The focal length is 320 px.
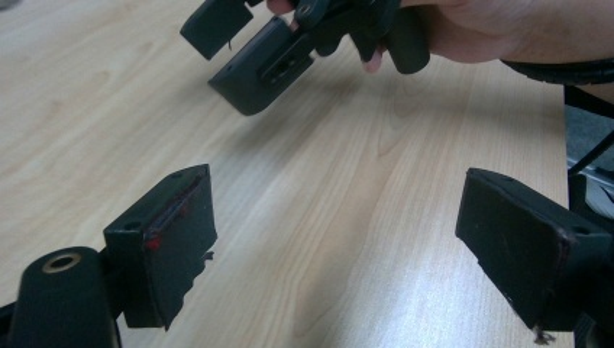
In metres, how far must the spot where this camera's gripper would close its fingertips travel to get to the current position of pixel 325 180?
0.092

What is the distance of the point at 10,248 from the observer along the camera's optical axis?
0.530 feet

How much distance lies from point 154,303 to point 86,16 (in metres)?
0.339

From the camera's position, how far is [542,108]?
269 mm

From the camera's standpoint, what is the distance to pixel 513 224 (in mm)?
76

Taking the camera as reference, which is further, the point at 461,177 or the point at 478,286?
the point at 461,177

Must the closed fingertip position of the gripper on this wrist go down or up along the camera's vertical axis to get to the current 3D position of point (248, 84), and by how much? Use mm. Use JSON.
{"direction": "up", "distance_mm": 44}

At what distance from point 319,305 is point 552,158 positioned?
0.685 ft

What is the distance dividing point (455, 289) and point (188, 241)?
0.488 ft

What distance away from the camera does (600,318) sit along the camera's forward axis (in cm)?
6.1

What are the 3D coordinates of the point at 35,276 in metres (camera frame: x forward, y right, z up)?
(0.056, -0.049, -0.018)

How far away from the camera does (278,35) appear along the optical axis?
4.81 inches

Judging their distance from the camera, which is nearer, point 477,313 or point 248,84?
point 248,84

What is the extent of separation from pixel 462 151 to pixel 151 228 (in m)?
0.223

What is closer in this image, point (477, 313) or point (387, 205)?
point (477, 313)

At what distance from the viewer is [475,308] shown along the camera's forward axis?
0.164 m

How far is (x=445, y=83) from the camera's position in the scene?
0.913 ft

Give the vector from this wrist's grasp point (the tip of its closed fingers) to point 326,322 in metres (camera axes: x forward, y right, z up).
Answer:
(0.040, 0.000, -0.065)

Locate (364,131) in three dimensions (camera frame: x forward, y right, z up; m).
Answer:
(0.235, 0.043, 0.032)

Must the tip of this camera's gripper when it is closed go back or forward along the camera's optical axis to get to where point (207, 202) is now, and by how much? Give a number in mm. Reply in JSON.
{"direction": "back", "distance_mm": 22}

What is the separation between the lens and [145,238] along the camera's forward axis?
0.207 ft

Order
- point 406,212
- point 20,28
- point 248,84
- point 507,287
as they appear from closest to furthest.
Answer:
point 507,287
point 248,84
point 406,212
point 20,28

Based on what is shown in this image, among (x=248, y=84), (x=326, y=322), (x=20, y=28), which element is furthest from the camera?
(x=20, y=28)

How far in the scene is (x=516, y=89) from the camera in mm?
282

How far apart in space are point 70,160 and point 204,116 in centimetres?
8.8

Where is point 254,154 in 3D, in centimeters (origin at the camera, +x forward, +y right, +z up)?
(21.3, -3.6, 1.3)
